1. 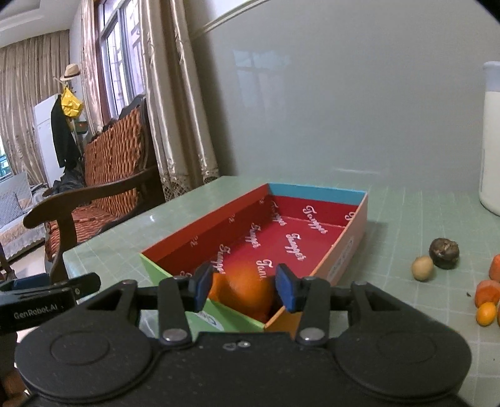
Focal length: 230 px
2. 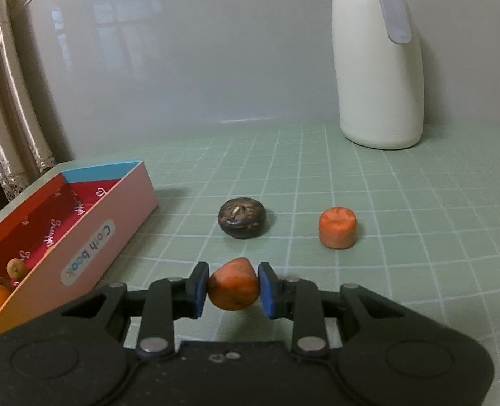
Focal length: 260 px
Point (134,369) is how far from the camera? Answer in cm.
4.5 cm
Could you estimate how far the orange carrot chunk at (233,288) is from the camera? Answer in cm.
12.3 cm
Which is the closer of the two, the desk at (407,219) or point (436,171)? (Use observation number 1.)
the desk at (407,219)
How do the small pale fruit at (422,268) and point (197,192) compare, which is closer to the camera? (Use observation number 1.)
the small pale fruit at (422,268)
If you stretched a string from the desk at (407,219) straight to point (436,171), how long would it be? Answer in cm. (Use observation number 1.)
20.7 cm
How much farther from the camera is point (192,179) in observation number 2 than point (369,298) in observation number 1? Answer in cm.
26.7 cm
